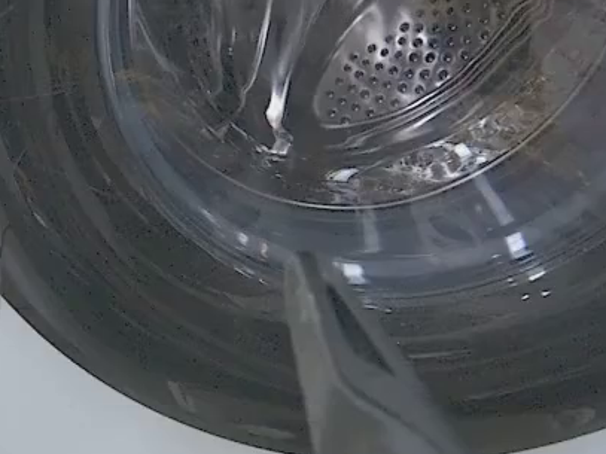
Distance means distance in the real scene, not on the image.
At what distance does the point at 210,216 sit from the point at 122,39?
114mm

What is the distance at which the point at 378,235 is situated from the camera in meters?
0.45

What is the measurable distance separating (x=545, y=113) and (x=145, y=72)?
22.2cm

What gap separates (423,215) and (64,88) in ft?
0.73

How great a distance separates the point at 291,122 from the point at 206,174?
0.06m

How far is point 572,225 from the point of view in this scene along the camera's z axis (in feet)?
1.42

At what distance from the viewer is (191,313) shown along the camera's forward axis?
1.341 feet

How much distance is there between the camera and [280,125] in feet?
1.41

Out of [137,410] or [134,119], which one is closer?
[134,119]

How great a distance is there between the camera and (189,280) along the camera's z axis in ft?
1.34

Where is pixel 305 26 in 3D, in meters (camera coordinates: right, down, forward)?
(0.000, -0.109, 0.403)

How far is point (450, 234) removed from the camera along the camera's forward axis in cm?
45.1

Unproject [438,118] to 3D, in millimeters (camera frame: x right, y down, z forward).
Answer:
(75, -62, 439)

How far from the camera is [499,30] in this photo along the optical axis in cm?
41.7

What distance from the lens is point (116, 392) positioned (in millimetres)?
458

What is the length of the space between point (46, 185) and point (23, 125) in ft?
0.11

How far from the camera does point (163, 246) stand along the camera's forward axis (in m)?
0.40

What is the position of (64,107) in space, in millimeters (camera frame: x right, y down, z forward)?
(-120, -60, 355)

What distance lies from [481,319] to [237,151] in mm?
167
